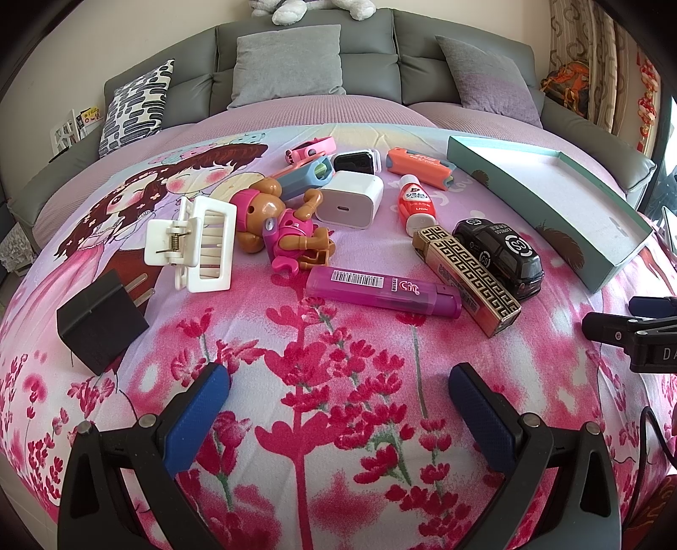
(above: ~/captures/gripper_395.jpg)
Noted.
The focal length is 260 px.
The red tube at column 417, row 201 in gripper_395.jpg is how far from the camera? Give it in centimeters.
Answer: 17.1 centimeters or so.
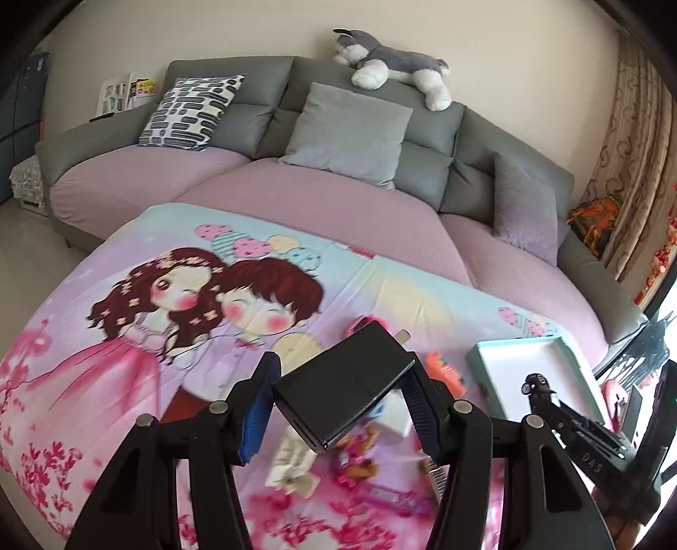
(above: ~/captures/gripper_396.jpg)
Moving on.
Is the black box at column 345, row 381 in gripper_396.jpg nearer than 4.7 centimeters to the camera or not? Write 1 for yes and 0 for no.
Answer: 0
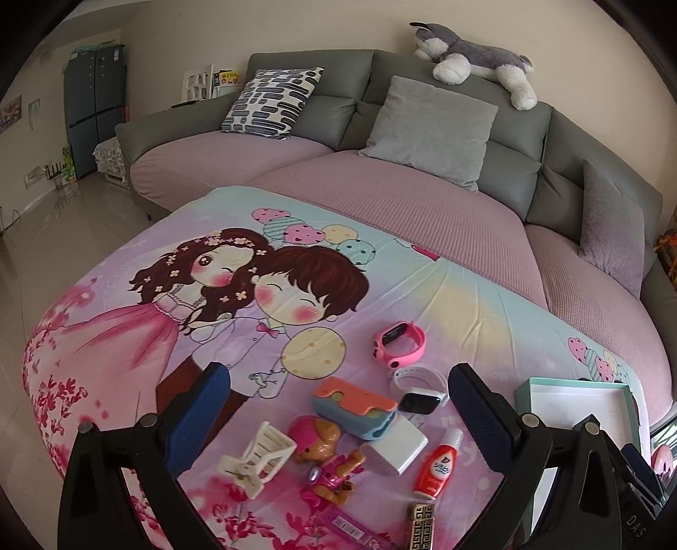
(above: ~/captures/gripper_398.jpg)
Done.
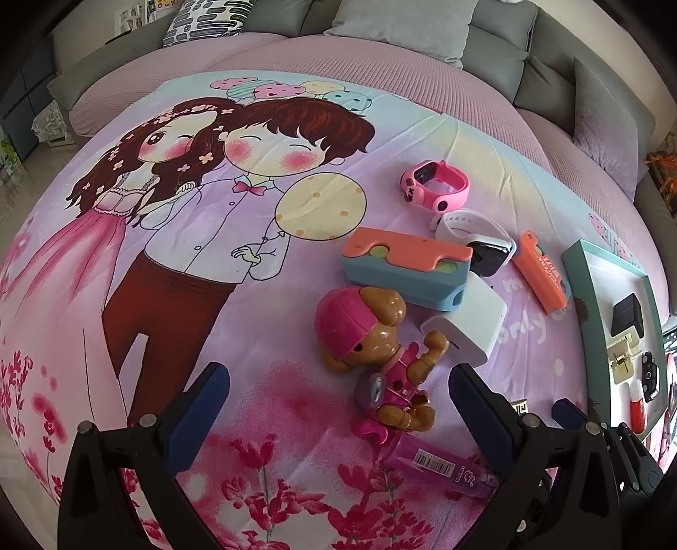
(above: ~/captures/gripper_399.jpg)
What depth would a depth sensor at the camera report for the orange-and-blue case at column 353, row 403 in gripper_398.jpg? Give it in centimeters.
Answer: Maybe 20.0 centimeters.
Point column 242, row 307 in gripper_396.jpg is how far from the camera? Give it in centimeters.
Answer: That's 30.6 centimeters.
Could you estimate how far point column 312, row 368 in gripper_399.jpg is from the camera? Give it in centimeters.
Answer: Estimated at 12.9 centimeters.
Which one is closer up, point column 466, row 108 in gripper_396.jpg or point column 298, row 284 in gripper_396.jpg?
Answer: The nearer one is point column 298, row 284 in gripper_396.jpg.
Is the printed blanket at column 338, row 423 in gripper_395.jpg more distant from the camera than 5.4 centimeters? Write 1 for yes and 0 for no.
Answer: 1
